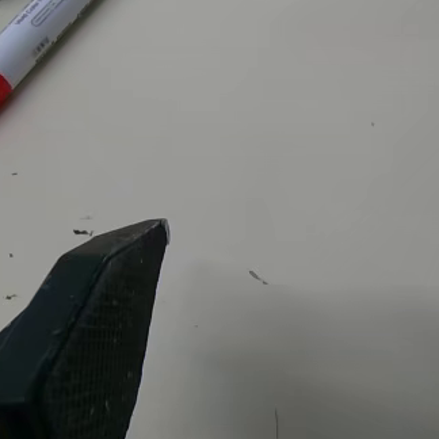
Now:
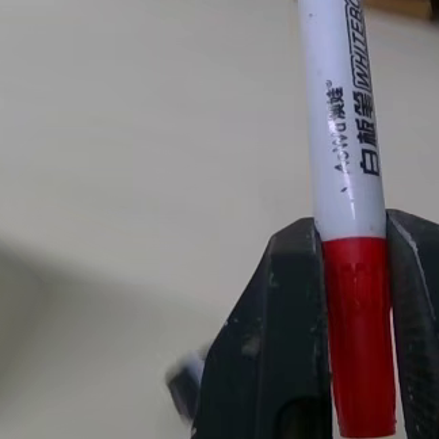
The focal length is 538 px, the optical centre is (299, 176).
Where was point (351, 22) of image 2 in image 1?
moved
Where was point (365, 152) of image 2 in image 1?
moved
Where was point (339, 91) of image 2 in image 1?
moved
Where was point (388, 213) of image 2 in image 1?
on the gripper
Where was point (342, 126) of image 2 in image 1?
moved
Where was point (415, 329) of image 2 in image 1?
on the gripper
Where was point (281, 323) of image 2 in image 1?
on the gripper
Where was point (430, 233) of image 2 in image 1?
on the gripper
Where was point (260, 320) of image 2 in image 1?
on the gripper
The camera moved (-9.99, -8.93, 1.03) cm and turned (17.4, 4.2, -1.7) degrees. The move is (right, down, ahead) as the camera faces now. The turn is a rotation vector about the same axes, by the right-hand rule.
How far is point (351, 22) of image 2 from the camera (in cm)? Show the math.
Same point in image 1: it moved, so can't triangulate
Depth ≈ 11.0 cm
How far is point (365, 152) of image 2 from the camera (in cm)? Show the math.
Same point in image 1: it moved, so can't triangulate
Depth ≈ 9.9 cm
